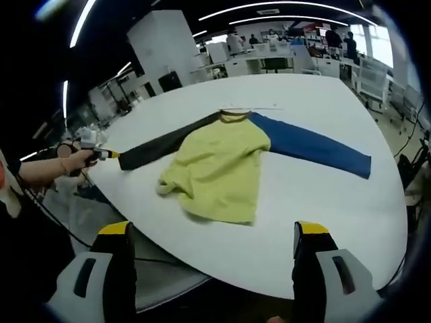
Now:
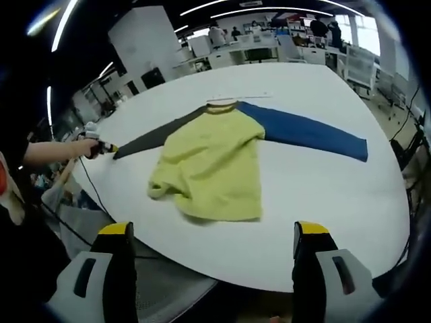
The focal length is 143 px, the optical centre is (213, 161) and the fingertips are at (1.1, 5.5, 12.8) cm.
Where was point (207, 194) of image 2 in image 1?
[208, 196]
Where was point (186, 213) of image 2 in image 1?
[188, 211]
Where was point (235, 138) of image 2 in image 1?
[241, 148]
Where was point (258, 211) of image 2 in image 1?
[251, 217]
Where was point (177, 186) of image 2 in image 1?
[183, 186]
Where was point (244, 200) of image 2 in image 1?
[242, 204]
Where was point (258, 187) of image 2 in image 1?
[257, 194]
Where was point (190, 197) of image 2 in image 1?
[192, 197]
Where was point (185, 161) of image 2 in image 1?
[193, 165]
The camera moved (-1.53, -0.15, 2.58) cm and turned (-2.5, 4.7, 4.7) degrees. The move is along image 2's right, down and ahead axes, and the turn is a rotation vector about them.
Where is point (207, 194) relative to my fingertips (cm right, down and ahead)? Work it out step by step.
In image 1: (208, 196)
Lens distortion: small
Corrected for the turn = (208, 196) rotated by (2.5, -4.7, -4.7) degrees = (199, 190)
Shift in x = 199 - 207 = -8 px, too small to triangulate
Estimated depth: about 27.5 cm
Right of the camera = (x - centre x) * depth / focal length = (207 - 213) * 27.5 / 143 = -1.2 cm
Down from the camera = (y - centre y) * depth / focal length = (194 - 161) * 27.5 / 143 = 6.3 cm
From the fingertips = (right, down, depth) - fingertips = (-1.2, 6.3, 27.5) - (1.1, 5.5, 12.8) = (-2.3, 0.8, 14.7) cm
Between the fingers? no
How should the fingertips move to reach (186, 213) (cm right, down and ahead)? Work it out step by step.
In image 1: (188, 211)
Lens distortion: small
Corrected for the turn = (188, 211) rotated by (2.5, -4.7, -4.7) degrees = (180, 207)
Shift in x = 180 - 186 = -6 px, too small to triangulate
Estimated depth: about 25.6 cm
Right of the camera: about -5.1 cm
Down from the camera: about 9.9 cm
From the fingertips = (right, down, depth) - fingertips = (-5.1, 9.9, 25.6) - (1.1, 5.5, 12.8) = (-6.2, 4.4, 12.8) cm
Between the fingers? no
